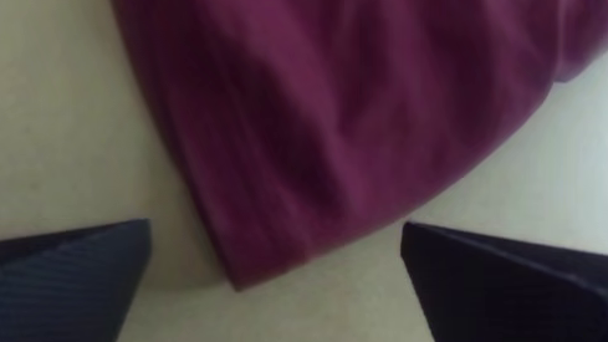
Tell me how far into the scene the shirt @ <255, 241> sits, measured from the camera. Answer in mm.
approx. 136 mm

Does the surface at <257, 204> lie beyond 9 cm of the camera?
yes

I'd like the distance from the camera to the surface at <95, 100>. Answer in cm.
approx. 13.8 cm

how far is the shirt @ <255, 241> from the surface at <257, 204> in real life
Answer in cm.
approx. 1.2 cm

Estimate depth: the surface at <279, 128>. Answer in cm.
approx. 14.0 cm

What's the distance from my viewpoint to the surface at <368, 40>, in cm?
approx. 16.0 cm

